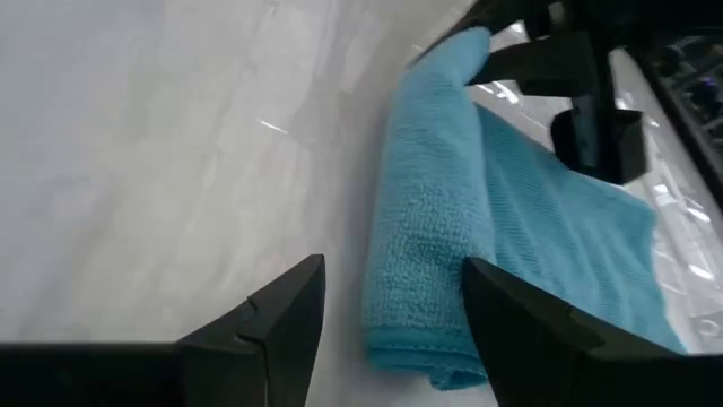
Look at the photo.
The left/right gap between the gripper fingers and the thick roll at (427,244) measures 0.4 inches right.
In the gripper's forward direction, the gap from the tips to the thick roll at (427,244) measures 0.3 inches.
